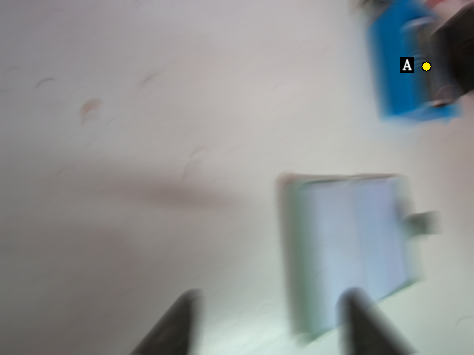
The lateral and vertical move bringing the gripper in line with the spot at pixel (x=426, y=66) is 17.6 centimeters to the right and 7.2 centimeters up.
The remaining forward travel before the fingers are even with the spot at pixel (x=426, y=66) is 21.5 centimeters.
